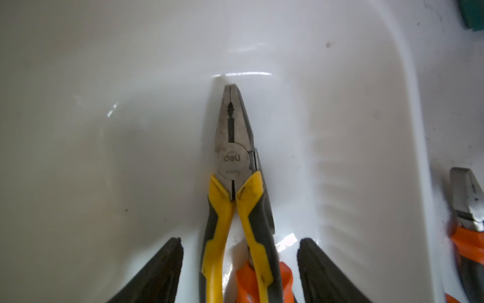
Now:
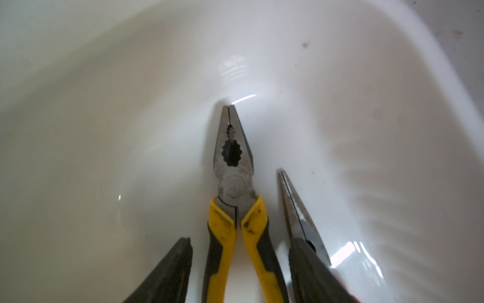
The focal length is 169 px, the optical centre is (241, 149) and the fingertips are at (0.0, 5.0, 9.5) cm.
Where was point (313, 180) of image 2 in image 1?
[291, 163]
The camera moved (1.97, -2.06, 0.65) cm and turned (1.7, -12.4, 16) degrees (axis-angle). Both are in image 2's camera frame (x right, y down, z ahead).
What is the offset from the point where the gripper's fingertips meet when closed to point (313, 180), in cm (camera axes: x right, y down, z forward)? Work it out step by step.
In image 1: (291, 163)
Lens distortion: small
Corrected for the turn = (291, 163) rotated by (-1.7, 12.4, -16) degrees = (337, 148)
Disparity in y = 148 - 180 = -32 px
Pixels from centre = 148 - 149 = -1 px
Depth = (focal length * move down - pixels from centre * move ahead) / disparity = (169 * (-2.06) - (-1) * 0.65) / (-32) = (-348.14 - (-0.65)) / (-32) = -347.49 / (-32) = 10.9 cm
Right of the camera ~ 4.6 cm
Down from the camera ~ 1.8 cm
From the fingertips = (right, down, depth) - fingertips = (4.6, 1.8, 10.9) - (0.0, 5.0, 9.5) = (4.6, -3.2, 1.4) cm
Between the fingers? no
